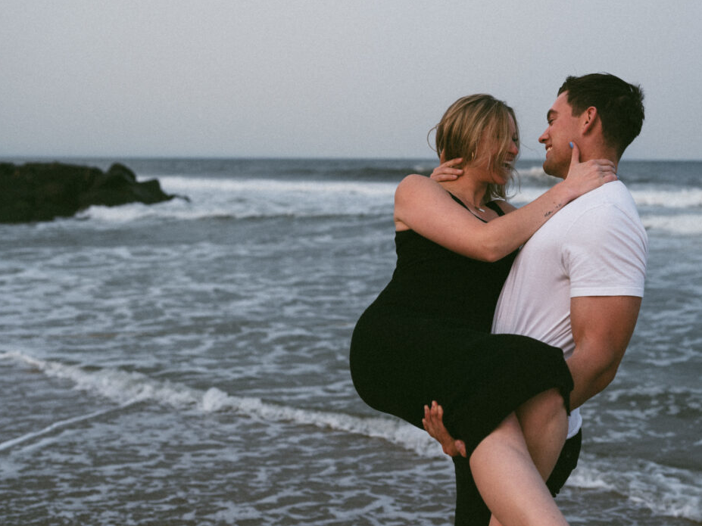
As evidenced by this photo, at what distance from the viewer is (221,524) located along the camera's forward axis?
12.7 ft

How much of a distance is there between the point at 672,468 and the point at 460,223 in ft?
10.1

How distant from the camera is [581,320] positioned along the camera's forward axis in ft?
7.16

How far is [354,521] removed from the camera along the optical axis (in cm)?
392

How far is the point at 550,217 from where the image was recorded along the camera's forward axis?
2.30m

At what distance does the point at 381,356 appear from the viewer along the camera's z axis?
229cm

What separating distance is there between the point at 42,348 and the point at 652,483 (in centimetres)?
546

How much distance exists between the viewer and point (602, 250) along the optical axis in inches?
83.8

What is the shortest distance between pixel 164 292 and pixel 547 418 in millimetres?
8643

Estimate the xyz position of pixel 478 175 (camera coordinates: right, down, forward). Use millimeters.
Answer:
(407, -281, 2495)

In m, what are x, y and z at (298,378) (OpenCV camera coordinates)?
(-0.43, 0.95, 6.42)

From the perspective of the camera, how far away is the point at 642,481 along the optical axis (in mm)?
4328

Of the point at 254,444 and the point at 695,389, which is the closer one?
the point at 254,444

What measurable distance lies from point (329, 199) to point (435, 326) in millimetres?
31976

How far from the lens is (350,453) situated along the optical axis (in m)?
4.86

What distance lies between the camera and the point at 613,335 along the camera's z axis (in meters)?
2.18

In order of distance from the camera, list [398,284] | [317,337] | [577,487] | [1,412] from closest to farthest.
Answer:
[398,284] < [577,487] < [1,412] < [317,337]

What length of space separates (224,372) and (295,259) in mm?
7055

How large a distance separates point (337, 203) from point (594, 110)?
28591 millimetres

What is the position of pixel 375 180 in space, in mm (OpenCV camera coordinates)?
(1512, -5143, 48668)

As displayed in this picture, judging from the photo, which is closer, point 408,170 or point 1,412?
point 1,412

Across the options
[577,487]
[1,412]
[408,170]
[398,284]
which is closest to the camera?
[398,284]

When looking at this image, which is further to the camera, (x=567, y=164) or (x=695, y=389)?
(x=695, y=389)
